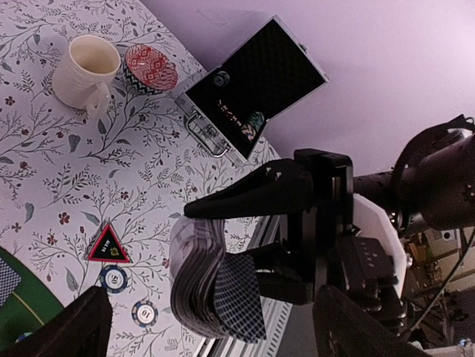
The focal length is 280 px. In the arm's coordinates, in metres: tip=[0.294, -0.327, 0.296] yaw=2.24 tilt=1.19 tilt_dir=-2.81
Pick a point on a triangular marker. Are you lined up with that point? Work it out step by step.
Triangular marker: at (108, 249)
Spot straight below the gripper: (180, 306)
Offset right in the picture ≈ 0.047 m, after correcting for the viewing angle (in raw pixels, the point is left of the landing spot)
Offset up in the picture ≈ 0.094 m
Picture right, in the arm's axes = (cos(yaw), sin(yaw)) = (cos(2.24), sin(2.24)) = (-0.620, 0.784)
Picture up, in the arm's axes = (-sin(yaw), cos(yaw)) = (-0.784, -0.620)
Move = offset right × picture right + offset up × picture up = 0.047 × (-0.620, 0.784) + 0.094 × (-0.784, -0.620) = (-0.103, -0.021) m
New position = tip + move = (0.294, -0.327) + (-0.103, -0.021) = (0.191, -0.348) m
Distance to move = √((-0.103)² + (-0.021)²) = 0.105 m
Lined up (within 0.02 m)? 0.105 ≥ 0.02, so no
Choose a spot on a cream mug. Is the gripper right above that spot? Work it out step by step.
Cream mug: at (86, 72)
Spot straight below the gripper: (180, 306)
Offset right in the picture ≈ -0.071 m
Offset up in the picture ≈ 0.301 m
Picture right, in the arm's axes = (cos(yaw), sin(yaw)) = (cos(2.24), sin(2.24)) = (-0.620, 0.784)
Picture up, in the arm's axes = (-sin(yaw), cos(yaw)) = (-0.784, -0.620)
Move = offset right × picture right + offset up × picture up = -0.071 × (-0.620, 0.784) + 0.301 × (-0.784, -0.620) = (-0.192, -0.242) m
New position = tip + move = (0.294, -0.327) + (-0.192, -0.242) = (0.102, -0.569) m
Distance to move = √((-0.192)² + (-0.242)²) = 0.309 m
Lined up (within 0.02 m)? 0.309 ≥ 0.02, so no
